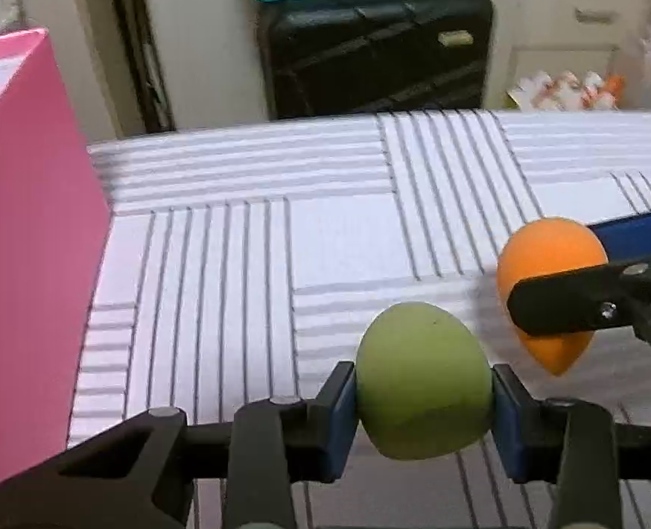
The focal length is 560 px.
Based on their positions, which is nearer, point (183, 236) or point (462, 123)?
point (183, 236)

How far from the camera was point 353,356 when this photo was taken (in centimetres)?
21.3

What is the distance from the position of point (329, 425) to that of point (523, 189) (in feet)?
0.657

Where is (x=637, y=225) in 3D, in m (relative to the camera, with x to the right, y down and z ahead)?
(0.104, -0.013, 0.166)

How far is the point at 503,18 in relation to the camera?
93.9 centimetres

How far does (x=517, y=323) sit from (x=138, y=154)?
23.5 centimetres

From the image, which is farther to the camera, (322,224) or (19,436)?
(322,224)

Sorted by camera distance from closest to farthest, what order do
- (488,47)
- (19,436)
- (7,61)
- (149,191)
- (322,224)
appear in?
1. (19,436)
2. (7,61)
3. (322,224)
4. (149,191)
5. (488,47)

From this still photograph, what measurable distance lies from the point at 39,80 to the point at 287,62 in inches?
23.22

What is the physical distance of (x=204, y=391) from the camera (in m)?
0.208

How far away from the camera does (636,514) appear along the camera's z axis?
0.523ft

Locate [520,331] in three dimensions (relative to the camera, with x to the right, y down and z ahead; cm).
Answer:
(6.1, 2.2, 16.7)

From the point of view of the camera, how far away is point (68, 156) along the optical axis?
0.221 metres

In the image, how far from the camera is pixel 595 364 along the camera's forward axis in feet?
0.662

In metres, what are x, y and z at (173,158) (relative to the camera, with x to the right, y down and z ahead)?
(-0.086, -0.058, 0.301)

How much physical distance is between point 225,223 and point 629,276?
0.192 meters

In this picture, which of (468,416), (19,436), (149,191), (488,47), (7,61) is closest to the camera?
(468,416)

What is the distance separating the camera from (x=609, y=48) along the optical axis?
0.998 meters

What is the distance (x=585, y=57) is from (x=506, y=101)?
198mm

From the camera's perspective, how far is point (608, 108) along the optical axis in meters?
0.976

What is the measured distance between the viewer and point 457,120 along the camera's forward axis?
31.0cm

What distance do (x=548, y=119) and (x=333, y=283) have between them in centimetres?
17.7
